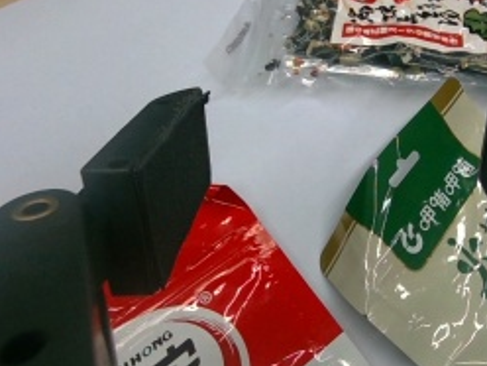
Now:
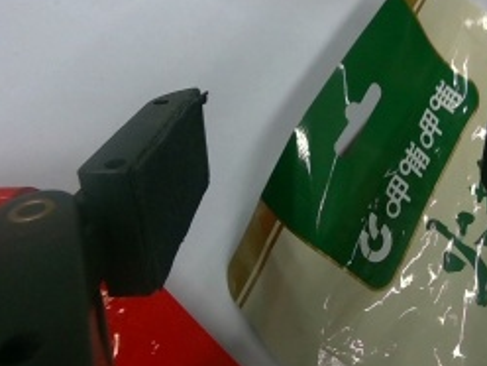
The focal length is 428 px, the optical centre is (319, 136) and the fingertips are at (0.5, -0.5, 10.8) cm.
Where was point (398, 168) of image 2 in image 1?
[429, 201]
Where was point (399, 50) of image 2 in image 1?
[432, 134]
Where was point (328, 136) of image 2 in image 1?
[386, 174]
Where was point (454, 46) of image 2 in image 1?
[471, 139]
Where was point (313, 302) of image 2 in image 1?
[370, 267]
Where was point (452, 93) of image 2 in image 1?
[468, 165]
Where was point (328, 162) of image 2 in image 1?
[386, 188]
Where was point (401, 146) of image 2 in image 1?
[431, 189]
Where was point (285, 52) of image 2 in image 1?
[366, 139]
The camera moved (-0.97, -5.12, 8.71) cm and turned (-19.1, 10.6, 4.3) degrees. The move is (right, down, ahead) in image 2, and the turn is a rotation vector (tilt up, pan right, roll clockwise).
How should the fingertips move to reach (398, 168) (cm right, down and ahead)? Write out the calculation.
In image 1: (429, 201)
Lens distortion: small
With the camera's turn undone = (429, 201) rotated by (19.1, -10.6, -4.3) degrees = (347, 52)
Parallax in y = 52 − 168 = -116 px
Pixels from centre = 52 − 136 = -84 px
Depth = (focal length × move down − pixels from centre × move ahead) ÷ parallax = (428 × (-5.12) − (-84) × 8.71) ÷ (-116) = (-2191.36 − (-731.64)) ÷ (-116) = -1459.72 ÷ (-116) = 12.6 cm
Right of the camera = (x − centre x) × depth ÷ focal length = (398 − 319) × 12.6 ÷ 428 = 2.3 cm
Down from the camera = (y − centre y) × depth ÷ focal length = (168 − 136) × 12.6 ÷ 428 = 0.9 cm
Offset = (right, down, depth) − fingertips = (2.3, 0.9, 12.6) − (0.5, -0.5, 10.8) = (1.8, 1.4, 1.8) cm
Between the fingers? no
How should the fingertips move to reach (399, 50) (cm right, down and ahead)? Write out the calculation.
In image 1: (432, 134)
Lens distortion: small
With the camera's turn undone = (432, 134) rotated by (19.1, -10.6, -4.3) degrees = (348, -18)
Parallax in y = -18 − 50 = -68 px
Pixels from centre = -18 − 136 = -154 px
Depth = (focal length × move down − pixels from centre × move ahead) ÷ parallax = (428 × (-5.12) − (-154) × 8.71) ÷ (-68) = (-2191.36 − (-1341.34)) ÷ (-68) = -850.02 ÷ (-68) = 12.5 cm
Right of the camera = (x − centre x) × depth ÷ focal length = (399 − 319) × 12.5 ÷ 428 = 2.3 cm
Down from the camera = (y − centre y) × depth ÷ focal length = (50 − 136) × 12.5 ÷ 428 = -2.5 cm
Offset = (right, down, depth) − fingertips = (2.3, -2.5, 12.5) − (0.5, -0.5, 10.8) = (1.8, -2.0, 1.7) cm
Between the fingers? no
